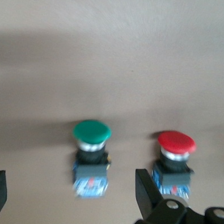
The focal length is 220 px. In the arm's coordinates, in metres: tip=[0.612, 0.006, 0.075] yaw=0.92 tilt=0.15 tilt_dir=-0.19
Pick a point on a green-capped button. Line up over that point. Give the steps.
Green-capped button: pixel (91, 156)
Where the gripper would land: (69, 130)
Error right in the image ~ 0.021 m
Error up in the image ~ -0.018 m
Image right, in the arm's axes = (cos(yaw), sin(yaw)) = (cos(0.92), sin(0.92)) = (0.606, 0.796)
Image up, in the arm's axes = (-sin(yaw), cos(yaw)) = (-0.796, 0.606)
Move = error right * image right + error up * image up = 0.021 * (0.606, 0.796) + (-0.018) * (-0.796, 0.606) = (0.027, 0.006) m
Target = tip + move = (0.612, 0.006) + (0.027, 0.006) = (0.639, 0.012) m
Distance to move = sqrt(0.027**2 + 0.006**2) = 0.028 m
Already lined up (within 0.02 m)? 0.028 >= 0.02, so no
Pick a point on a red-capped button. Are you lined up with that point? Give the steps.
Red-capped button: pixel (176, 152)
Where the gripper would land: (69, 130)
Error right in the image ~ 0.107 m
Error up in the image ~ -0.017 m
Image right, in the arm's axes = (cos(yaw), sin(yaw)) = (cos(0.92), sin(0.92)) = (0.606, 0.796)
Image up, in the arm's axes = (-sin(yaw), cos(yaw)) = (-0.796, 0.606)
Move = error right * image right + error up * image up = 0.107 * (0.606, 0.796) + (-0.017) * (-0.796, 0.606) = (0.078, 0.075) m
Target = tip + move = (0.612, 0.006) + (0.078, 0.075) = (0.690, 0.081) m
Distance to move = sqrt(0.078**2 + 0.075**2) = 0.108 m
Lined up (within 0.02 m)? 0.108 >= 0.02, so no
